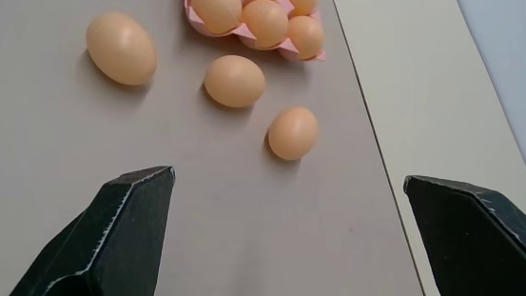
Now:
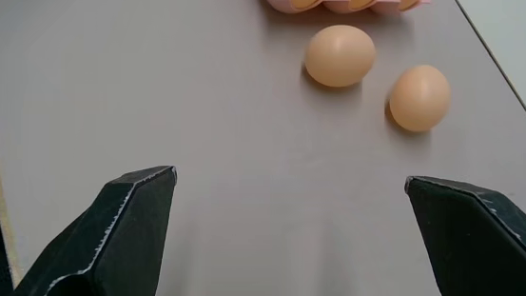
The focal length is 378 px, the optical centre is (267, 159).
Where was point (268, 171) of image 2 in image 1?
[147, 162]
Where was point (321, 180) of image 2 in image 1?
[192, 180]
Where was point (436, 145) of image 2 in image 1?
[300, 174]
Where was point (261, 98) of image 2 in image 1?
[158, 100]
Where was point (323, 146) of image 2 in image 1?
[203, 153]
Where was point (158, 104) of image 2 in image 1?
[60, 81]
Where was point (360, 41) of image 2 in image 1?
[253, 74]
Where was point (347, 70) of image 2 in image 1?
[238, 95]
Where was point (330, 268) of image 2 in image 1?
[180, 254]
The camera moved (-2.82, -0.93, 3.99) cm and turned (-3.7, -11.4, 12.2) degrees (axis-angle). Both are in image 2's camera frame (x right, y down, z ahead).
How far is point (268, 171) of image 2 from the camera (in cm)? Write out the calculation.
Match in image 1: (147, 162)
Lens distortion: small
Without the rotation = (147, 162) rotated by (3.7, 11.4, -12.2) degrees = (226, 155)
Disparity in x = 226 − 268 = -42 px
Pixels from centre = 226 − 267 = -41 px
Depth = (focal length × move right − pixels from centre × move ahead) / disparity = (378 × (-2.82) − (-41) × 3.99) / (-42) = (-1065.96 − (-163.59)) / (-42) = -902.37 / (-42) = 21.5 cm
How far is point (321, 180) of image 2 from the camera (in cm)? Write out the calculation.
Match in image 1: (192, 180)
Lens distortion: small
Without the rotation = (192, 180) rotated by (3.7, 11.4, -12.2) degrees = (271, 163)
Disparity in x = 271 − 321 = -50 px
Pixels from centre = 271 − 267 = 4 px
Depth = (focal length × move right − pixels from centre × move ahead) / disparity = (378 × (-2.82) − 4 × 3.99) / (-50) = (-1065.96 − 15.96) / (-50) = -1081.92 / (-50) = 21.6 cm
